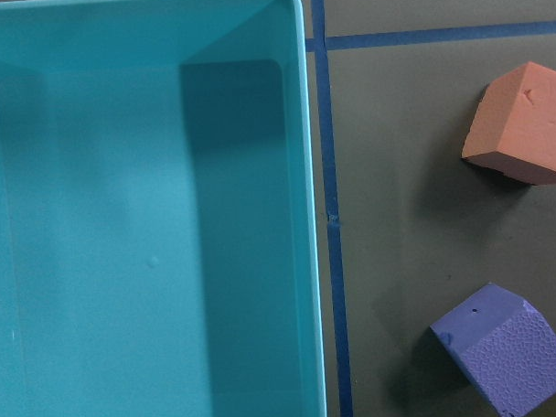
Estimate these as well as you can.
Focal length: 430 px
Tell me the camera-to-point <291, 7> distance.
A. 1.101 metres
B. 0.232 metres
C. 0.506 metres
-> B
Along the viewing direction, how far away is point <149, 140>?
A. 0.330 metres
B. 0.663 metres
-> A
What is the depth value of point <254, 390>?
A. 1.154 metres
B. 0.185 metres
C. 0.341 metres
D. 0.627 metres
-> C
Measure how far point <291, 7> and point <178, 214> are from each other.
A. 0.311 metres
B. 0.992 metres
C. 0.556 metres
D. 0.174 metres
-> D
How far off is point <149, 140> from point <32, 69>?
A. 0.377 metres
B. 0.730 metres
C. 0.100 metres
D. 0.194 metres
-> C
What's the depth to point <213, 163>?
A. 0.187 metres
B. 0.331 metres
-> B
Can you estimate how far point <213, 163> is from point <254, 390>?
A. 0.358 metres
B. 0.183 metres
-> B
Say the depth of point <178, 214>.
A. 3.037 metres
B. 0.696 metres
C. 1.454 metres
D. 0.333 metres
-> D
